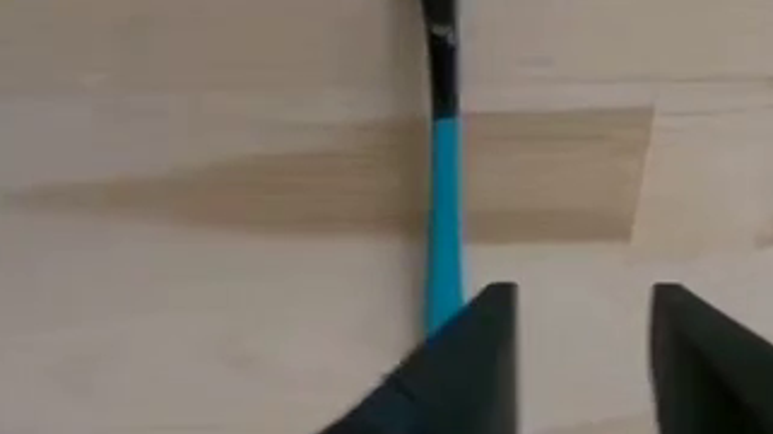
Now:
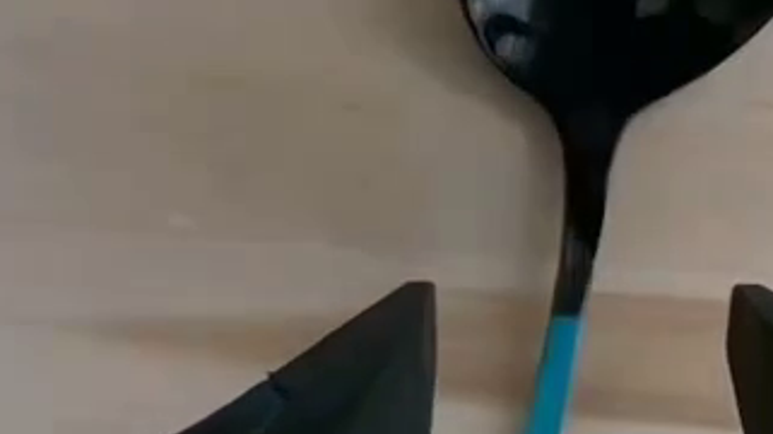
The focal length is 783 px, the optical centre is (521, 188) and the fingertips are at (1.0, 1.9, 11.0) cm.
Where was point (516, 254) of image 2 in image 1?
[385, 82]
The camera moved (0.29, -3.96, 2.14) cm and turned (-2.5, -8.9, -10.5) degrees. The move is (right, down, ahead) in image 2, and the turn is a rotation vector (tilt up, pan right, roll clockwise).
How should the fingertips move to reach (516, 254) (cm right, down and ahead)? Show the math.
Match in image 1: (385, 82)
Lens distortion: small
With the camera's turn undone = (385, 82) rotated by (2.5, 8.9, 10.5) degrees = (531, 37)
Parallax in y = 37 - 254 = -217 px
Pixels from centre = 37 - 188 = -151 px
Depth = (focal length * move down - pixels from centre * move ahead) / parallax = (783 * (-3.96) - (-151) * 2.14) / (-217) = (-3100.68 - (-323.14)) / (-217) = -2777.54 / (-217) = 12.8 cm
Right of the camera = (x - centre x) * depth / focal length = (516 - 521) * 12.8 / 783 = -0.1 cm
Down from the camera = (y - centre y) * depth / focal length = (254 - 188) * 12.8 / 783 = 1.1 cm
Offset = (right, down, depth) - fingertips = (-0.1, 1.1, 12.8) - (1.0, 1.9, 11.0) = (-1.1, -0.8, 1.8) cm
Between the fingers? no
